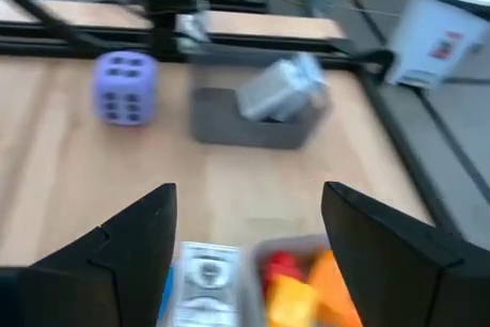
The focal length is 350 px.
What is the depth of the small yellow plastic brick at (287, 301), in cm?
30.8
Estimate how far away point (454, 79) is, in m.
2.228
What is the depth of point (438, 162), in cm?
172.0
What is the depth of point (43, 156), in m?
0.457
